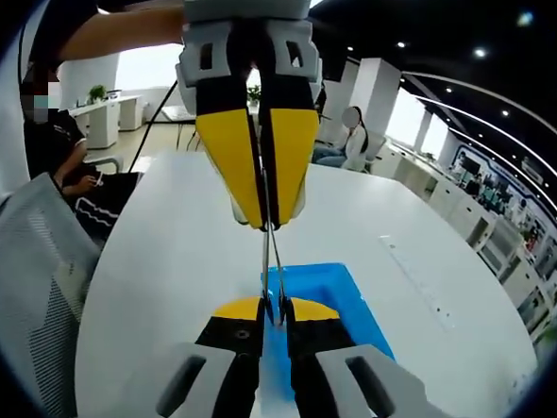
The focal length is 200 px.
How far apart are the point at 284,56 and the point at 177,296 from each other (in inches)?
10.60

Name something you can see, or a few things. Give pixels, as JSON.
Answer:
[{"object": "thin metal tweezers", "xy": [266, 254]}]

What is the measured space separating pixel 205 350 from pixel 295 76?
11.6cm

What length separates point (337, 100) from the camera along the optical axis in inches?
158.65

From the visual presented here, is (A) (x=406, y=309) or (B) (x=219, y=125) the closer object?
(B) (x=219, y=125)

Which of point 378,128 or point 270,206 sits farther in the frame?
point 378,128

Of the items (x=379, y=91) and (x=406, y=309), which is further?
(x=379, y=91)

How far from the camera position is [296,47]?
82 mm

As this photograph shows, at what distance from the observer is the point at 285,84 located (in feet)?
0.252

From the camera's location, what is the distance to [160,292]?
0.691 ft

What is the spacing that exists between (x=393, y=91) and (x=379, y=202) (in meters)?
4.269

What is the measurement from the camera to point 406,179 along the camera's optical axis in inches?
106.08

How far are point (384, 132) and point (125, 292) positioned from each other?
4.870 meters

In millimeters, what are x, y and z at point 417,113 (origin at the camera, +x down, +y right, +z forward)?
(-2672, 3908, 4129)

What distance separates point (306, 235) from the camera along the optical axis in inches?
15.43

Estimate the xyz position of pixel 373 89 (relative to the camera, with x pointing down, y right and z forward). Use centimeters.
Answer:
(-243.7, 193.3, 320.1)

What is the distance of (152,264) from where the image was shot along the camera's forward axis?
242 millimetres

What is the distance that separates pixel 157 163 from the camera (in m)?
0.505
